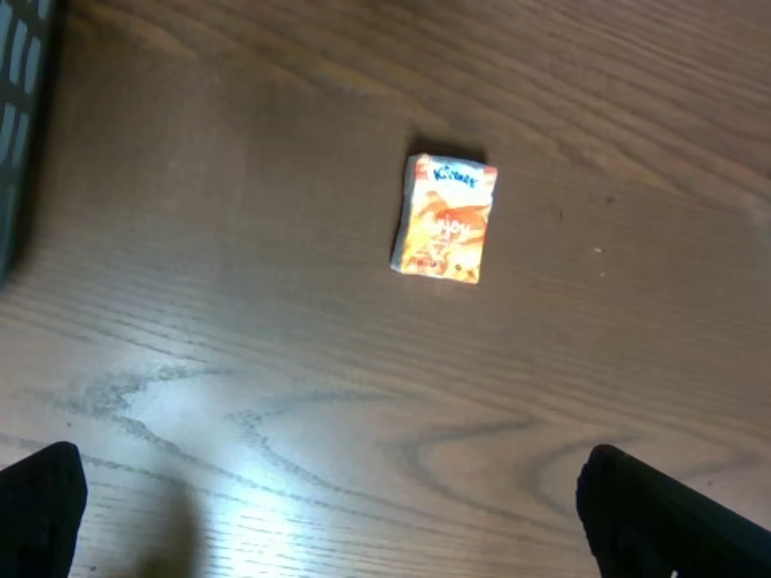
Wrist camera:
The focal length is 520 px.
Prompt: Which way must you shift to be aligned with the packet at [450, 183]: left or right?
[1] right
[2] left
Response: 1

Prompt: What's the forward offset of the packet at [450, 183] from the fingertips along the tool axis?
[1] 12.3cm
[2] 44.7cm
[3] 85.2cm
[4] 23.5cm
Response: 4

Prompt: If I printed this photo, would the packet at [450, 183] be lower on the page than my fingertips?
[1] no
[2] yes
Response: 1

